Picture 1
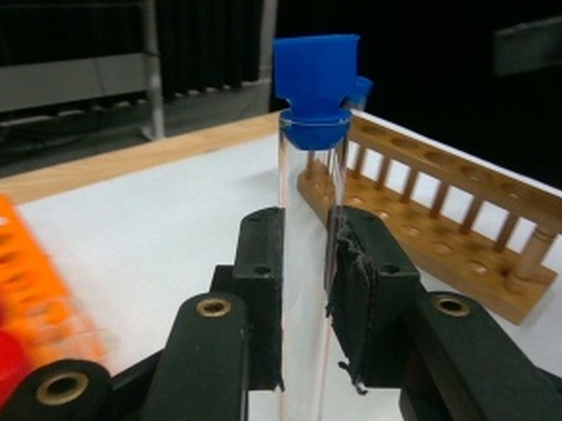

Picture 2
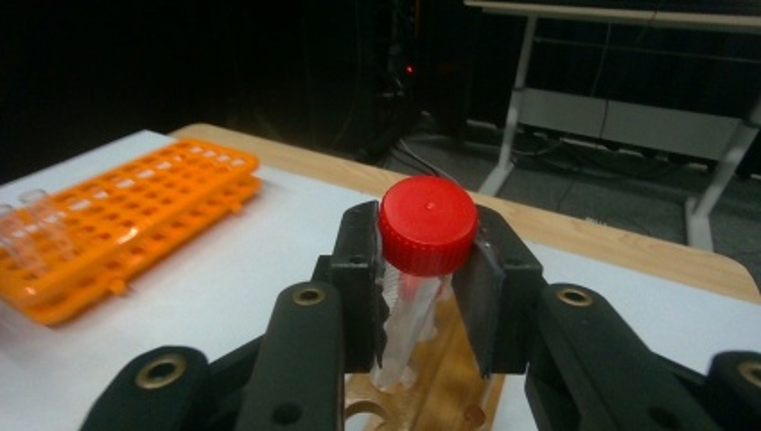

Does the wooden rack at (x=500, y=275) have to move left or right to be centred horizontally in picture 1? left
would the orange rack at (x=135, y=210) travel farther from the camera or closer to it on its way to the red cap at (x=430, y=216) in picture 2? closer
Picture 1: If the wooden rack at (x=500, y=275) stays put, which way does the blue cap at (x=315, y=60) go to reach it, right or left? right
